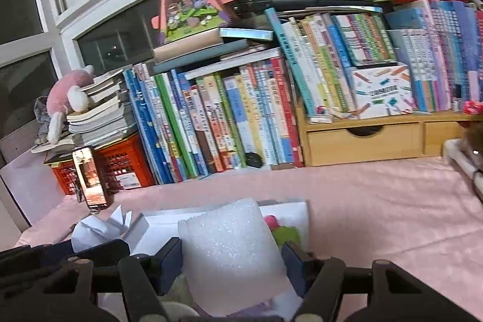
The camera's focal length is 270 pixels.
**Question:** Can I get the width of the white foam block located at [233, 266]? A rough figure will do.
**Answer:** Somewhere near 2 in.

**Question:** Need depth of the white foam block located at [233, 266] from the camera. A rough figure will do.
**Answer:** The depth is 5 in.

